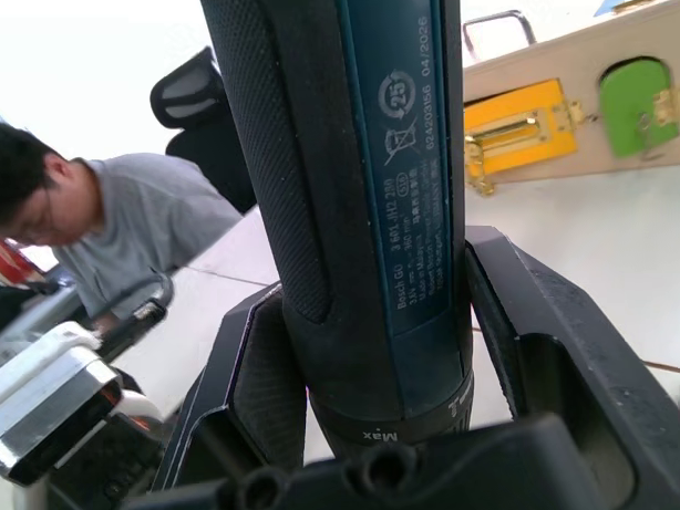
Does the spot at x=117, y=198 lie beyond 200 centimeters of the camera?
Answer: No
